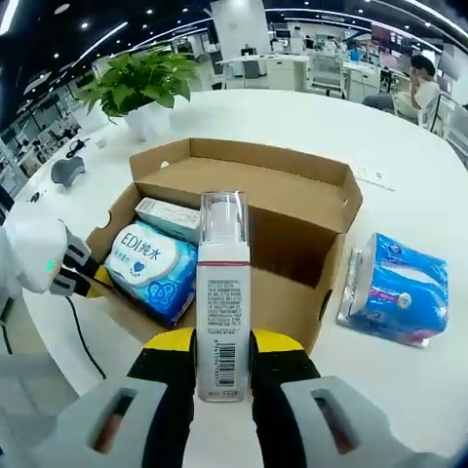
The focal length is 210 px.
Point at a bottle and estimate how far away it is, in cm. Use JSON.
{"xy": [223, 267], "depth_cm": 10.0}
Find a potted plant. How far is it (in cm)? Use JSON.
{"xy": [138, 88], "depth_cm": 43.1}
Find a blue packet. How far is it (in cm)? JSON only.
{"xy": [152, 265], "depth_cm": 22.4}
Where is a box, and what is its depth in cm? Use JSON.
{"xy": [303, 195], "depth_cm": 23.4}
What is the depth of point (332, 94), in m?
1.946
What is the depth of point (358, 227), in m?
0.263
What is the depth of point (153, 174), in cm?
30.6
